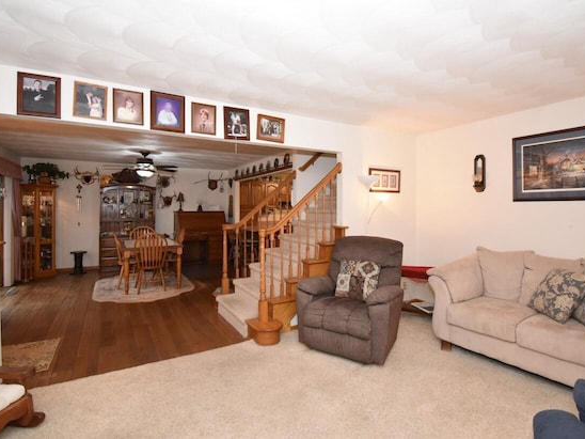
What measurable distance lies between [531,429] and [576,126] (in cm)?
298

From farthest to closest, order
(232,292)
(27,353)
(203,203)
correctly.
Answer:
1. (203,203)
2. (232,292)
3. (27,353)

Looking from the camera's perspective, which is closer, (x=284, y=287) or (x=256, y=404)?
(x=256, y=404)

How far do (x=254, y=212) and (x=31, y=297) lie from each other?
379cm

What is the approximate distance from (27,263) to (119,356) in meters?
4.72

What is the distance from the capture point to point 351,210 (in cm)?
443

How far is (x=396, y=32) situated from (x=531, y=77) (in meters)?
1.57

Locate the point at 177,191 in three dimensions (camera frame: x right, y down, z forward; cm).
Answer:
(-302, -73, 878)

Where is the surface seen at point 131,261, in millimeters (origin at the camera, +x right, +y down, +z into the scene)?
(-2962, 767, 6147)

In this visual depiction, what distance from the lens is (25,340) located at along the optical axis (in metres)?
3.54

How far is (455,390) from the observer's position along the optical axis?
8.45 feet

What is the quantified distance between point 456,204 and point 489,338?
82.7 inches

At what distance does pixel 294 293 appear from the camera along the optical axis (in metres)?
3.84

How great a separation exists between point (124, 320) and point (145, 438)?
8.10 feet

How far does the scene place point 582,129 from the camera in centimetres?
337

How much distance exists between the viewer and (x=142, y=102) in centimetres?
309

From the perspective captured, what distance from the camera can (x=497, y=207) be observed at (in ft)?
13.4

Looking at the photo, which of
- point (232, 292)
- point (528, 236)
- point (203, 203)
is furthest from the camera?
point (203, 203)

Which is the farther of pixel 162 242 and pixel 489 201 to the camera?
pixel 162 242

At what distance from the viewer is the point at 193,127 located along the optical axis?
3.35 m

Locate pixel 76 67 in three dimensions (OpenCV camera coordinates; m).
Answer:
(-1.73, -1.21, 2.66)

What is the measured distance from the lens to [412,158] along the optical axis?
16.5 ft

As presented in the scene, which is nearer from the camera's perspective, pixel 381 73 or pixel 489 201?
pixel 381 73
